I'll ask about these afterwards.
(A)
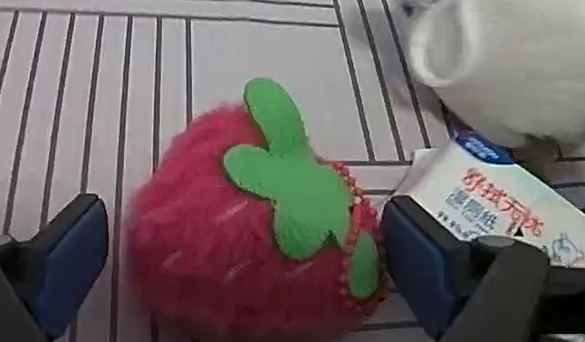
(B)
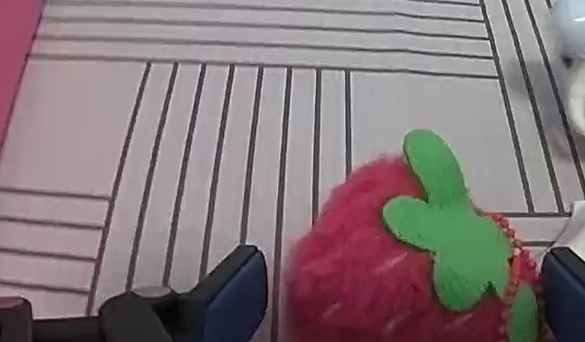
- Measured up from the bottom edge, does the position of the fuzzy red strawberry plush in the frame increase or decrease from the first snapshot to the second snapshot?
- Decrease.
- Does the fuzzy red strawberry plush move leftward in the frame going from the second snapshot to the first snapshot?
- Yes.
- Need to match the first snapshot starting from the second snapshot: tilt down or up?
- Down.
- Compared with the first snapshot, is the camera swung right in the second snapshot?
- No.
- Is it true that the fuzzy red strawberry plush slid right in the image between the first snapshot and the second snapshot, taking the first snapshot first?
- Yes.
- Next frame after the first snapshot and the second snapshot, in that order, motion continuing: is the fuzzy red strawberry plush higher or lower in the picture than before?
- Lower.
